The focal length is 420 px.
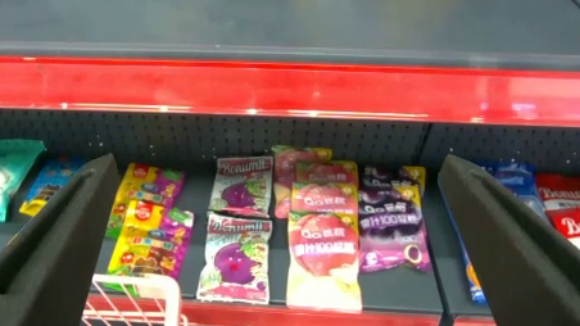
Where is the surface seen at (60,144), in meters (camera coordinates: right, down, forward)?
(-0.460, -0.038, 0.797)

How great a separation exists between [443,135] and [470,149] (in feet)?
0.225

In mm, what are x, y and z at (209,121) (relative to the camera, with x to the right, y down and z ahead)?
(-149, -76, 762)

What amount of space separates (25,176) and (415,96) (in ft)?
2.453

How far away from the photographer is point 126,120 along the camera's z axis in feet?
2.484

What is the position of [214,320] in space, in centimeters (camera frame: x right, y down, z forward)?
(-11.8, 24.5, 63.0)

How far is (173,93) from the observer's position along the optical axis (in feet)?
1.019

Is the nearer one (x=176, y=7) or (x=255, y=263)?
(x=176, y=7)

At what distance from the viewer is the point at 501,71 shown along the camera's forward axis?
319mm

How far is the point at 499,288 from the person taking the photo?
0.102 meters

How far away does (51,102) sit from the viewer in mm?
312

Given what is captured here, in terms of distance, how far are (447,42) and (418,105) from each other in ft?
0.208

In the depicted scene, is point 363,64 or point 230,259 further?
point 230,259

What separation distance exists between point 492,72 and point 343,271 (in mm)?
411

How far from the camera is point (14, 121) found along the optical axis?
0.765 meters

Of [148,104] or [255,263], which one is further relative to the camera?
[255,263]

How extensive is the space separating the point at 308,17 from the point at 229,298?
0.410 meters

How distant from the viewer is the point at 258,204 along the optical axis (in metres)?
0.718

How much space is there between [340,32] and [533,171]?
2.160 feet

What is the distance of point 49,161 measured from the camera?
2.575 feet

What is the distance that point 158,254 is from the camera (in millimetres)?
639
